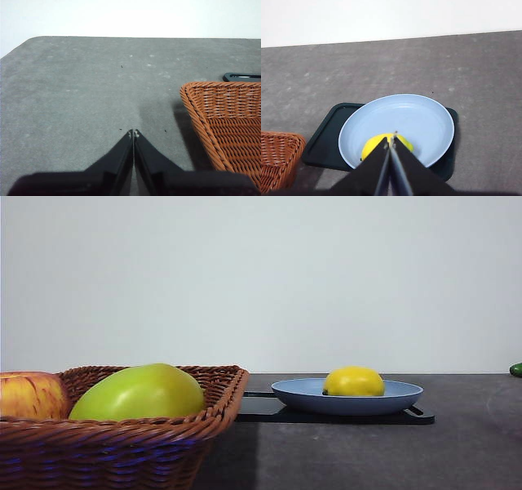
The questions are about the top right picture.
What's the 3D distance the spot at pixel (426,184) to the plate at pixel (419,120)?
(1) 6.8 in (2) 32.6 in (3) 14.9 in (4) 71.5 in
(3)
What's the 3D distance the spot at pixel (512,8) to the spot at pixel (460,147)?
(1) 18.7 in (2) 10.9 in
(1)
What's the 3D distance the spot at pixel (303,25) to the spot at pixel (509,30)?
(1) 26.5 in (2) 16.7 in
(1)
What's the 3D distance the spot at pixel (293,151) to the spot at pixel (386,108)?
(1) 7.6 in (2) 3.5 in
(1)
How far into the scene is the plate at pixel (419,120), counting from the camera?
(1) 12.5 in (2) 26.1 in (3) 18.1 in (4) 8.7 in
(3)
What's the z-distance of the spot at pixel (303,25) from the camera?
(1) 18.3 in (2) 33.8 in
(2)
